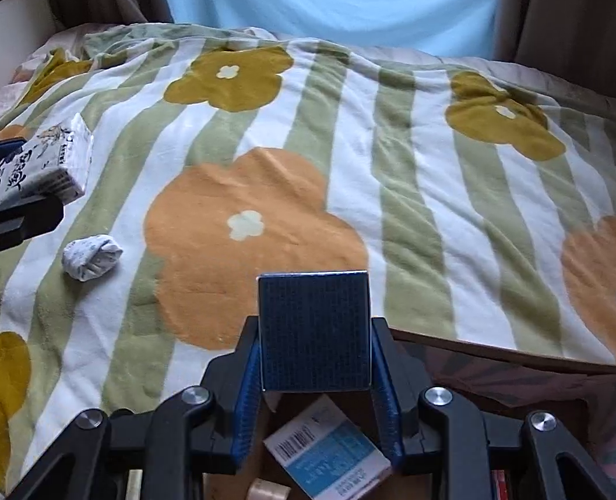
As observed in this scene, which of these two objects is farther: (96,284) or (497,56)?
(497,56)

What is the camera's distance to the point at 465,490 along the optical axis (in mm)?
46

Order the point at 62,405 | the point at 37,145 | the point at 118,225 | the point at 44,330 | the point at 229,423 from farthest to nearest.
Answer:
the point at 118,225 > the point at 44,330 > the point at 62,405 > the point at 37,145 > the point at 229,423

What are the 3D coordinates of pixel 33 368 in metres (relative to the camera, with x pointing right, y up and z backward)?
(-0.329, -0.145, -0.319)

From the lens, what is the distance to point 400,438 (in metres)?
0.066

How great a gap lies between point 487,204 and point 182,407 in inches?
18.56

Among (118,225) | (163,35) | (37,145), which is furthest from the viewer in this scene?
(163,35)

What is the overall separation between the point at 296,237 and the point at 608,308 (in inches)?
16.54

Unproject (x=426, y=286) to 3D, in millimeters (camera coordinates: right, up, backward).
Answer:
(125, -39, -362)

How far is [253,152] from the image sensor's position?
0.492 meters

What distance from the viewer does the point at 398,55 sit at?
0.759 metres

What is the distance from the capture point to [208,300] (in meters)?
0.366

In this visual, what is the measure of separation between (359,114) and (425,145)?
0.130m

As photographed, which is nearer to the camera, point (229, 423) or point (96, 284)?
point (229, 423)

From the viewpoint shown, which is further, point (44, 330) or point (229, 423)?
point (44, 330)

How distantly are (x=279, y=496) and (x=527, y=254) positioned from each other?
376 mm

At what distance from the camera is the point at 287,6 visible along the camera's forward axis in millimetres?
923

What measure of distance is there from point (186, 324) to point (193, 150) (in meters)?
0.267

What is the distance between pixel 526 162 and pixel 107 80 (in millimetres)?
827

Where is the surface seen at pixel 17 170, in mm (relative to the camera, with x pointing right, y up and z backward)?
(-142, 37, -128)

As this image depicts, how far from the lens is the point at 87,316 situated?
0.357 m

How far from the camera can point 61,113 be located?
52.3 centimetres

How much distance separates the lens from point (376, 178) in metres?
0.477
